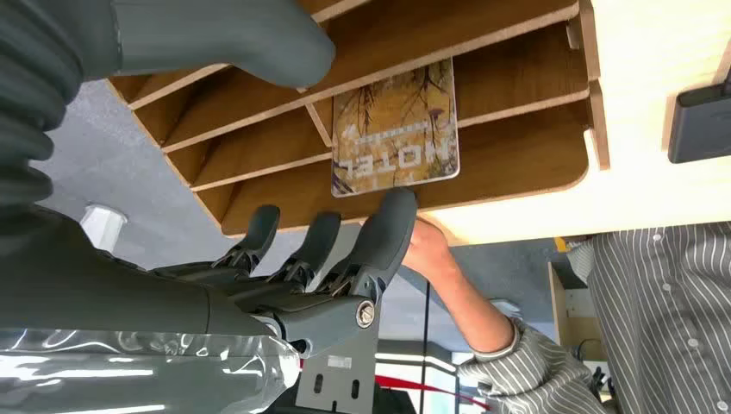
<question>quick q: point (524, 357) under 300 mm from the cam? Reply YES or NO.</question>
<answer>NO</answer>
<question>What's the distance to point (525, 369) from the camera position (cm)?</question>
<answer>44.6 cm</answer>
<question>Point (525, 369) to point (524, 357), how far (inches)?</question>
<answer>0.6 in</answer>
